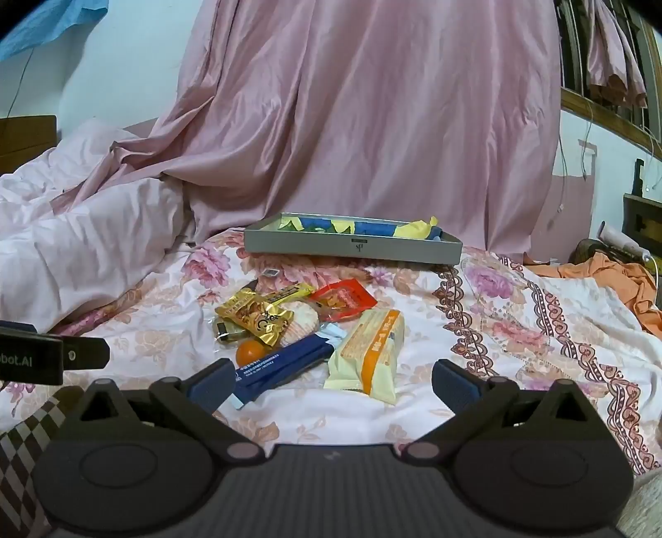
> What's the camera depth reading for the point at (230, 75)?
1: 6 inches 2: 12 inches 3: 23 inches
3
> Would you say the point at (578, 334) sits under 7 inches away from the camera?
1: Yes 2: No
2
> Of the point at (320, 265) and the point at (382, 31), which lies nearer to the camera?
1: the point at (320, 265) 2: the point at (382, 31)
1
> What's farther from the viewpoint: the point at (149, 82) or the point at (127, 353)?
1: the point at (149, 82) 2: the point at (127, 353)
1
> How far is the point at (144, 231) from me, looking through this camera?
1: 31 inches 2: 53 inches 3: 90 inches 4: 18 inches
4
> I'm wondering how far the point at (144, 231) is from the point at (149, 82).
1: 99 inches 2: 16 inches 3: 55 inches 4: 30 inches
4
